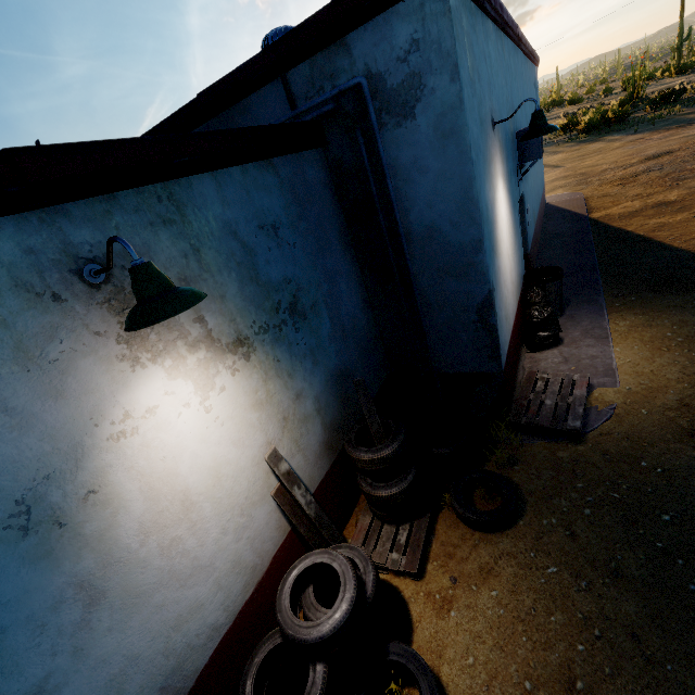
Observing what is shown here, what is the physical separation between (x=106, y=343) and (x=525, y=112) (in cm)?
1005

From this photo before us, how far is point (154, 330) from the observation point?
238cm

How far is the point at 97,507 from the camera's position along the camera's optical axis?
81.1 inches

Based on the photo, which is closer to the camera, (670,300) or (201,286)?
(201,286)

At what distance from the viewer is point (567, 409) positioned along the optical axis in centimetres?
471

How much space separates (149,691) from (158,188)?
337cm

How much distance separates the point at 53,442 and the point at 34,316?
69cm

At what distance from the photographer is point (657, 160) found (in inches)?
587

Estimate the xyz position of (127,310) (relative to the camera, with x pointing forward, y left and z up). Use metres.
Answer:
(2.24, 1.42, 0.24)

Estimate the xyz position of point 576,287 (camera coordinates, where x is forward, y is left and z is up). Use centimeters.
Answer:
(757, -498, 131)

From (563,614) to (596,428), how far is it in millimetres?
2320

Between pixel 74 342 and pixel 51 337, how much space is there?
0.11m

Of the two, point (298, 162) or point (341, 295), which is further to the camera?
point (341, 295)

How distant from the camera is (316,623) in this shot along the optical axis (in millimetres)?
2512

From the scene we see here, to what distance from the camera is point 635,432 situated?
4.12 metres

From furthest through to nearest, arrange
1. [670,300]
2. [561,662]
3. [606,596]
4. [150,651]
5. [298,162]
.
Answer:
[670,300] > [298,162] > [606,596] > [561,662] > [150,651]

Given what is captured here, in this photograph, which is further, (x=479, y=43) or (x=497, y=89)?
(x=497, y=89)

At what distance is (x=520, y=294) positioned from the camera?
6453 millimetres

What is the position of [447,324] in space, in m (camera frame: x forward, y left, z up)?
(4.57, -1.32, 0.31)

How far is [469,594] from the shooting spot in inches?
126

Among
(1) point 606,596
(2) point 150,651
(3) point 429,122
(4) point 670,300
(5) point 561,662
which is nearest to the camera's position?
(2) point 150,651

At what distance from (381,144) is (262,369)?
2.66 m

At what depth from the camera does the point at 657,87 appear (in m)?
48.2
